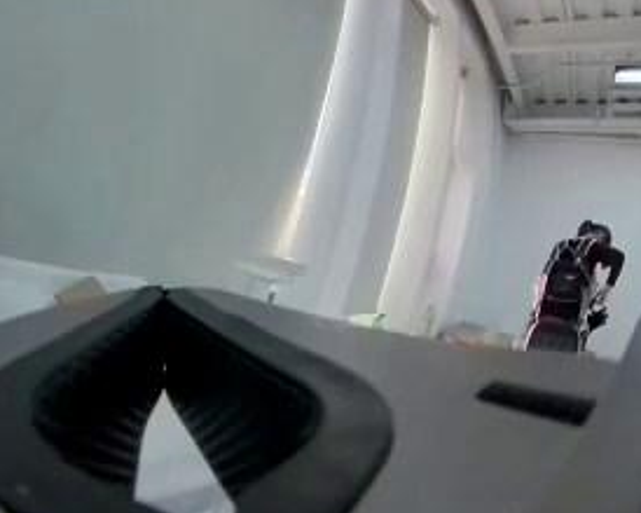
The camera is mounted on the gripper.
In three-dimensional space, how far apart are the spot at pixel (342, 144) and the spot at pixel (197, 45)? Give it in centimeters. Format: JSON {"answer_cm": 75.6}
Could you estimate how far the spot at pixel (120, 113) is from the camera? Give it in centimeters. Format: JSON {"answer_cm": 73.9}
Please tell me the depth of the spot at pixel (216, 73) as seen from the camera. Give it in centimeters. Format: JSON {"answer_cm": 94.8}
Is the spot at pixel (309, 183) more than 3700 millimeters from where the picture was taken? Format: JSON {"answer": false}
